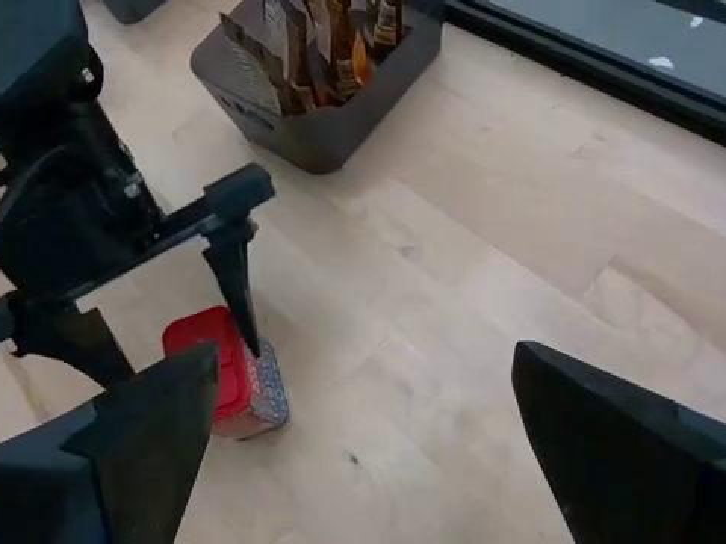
Taken left-right from the claw, the bin at (318, 68) is located 1.2 cm to the left.
The z-distance from the camera to the bin at (318, 68) is 38.5 cm.
According to the wrist camera, the bin at (318, 68) sits relative to the claw's center line at 7.2 cm up.
